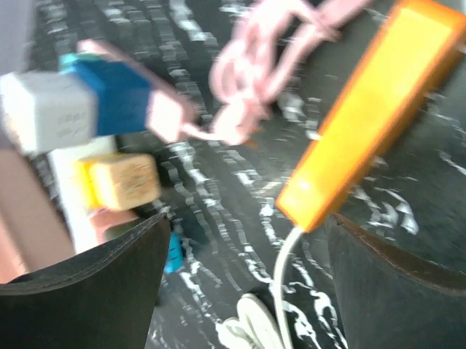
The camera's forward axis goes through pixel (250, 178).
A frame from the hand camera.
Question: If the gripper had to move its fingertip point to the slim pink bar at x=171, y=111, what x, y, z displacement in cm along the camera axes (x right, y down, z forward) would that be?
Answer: -7.9, -8.8, 17.6

